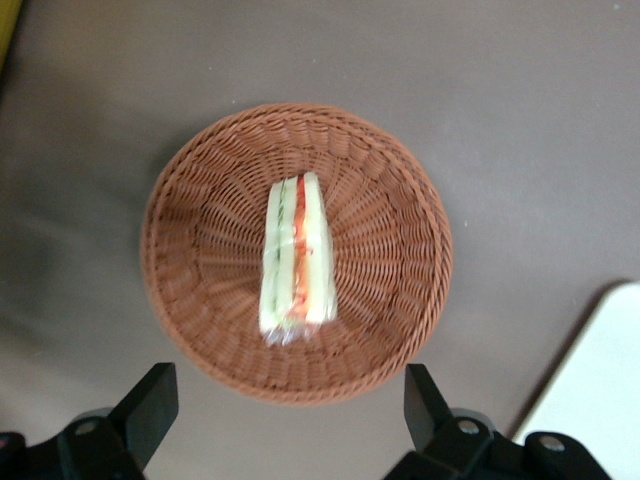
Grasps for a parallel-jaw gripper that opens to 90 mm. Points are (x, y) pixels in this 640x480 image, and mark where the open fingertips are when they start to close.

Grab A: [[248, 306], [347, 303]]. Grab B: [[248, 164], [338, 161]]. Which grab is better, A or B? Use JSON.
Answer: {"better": "A", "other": "misses"}

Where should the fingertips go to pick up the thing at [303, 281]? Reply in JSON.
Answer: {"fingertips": [[253, 289], [340, 293]]}

